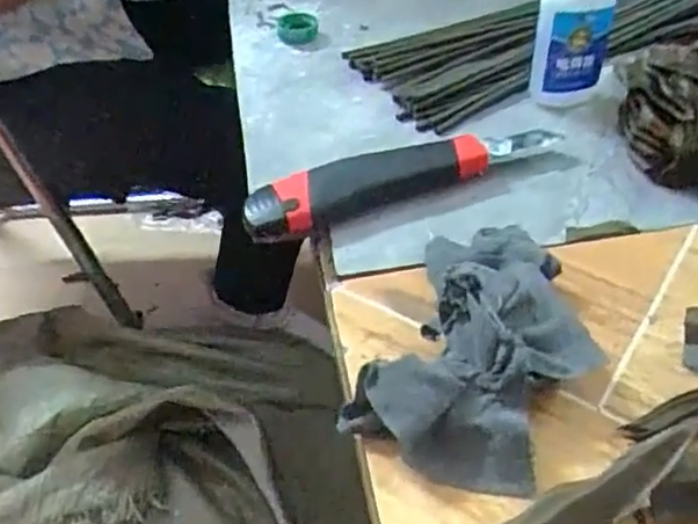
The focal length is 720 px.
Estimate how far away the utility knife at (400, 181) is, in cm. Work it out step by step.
Edge pixels: (251, 237), (556, 132)
Real size across the line of sight ≈ 18.4 cm
Size in the image = √((556 − 251)² + (237 − 132)²) = 323 px
Depth = focal length × real size ÷ size in the image = 720 × 18.4 ÷ 323 = 41.0 cm
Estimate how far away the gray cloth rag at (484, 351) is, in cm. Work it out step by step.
Edge pixels: (545, 249), (423, 475)
Real size across the line of sight ≈ 11.2 cm
Size in the image = √((545 − 423)² + (475 − 249)²) = 257 px
Depth = focal length × real size ÷ size in the image = 720 × 11.2 ÷ 257 = 31.4 cm
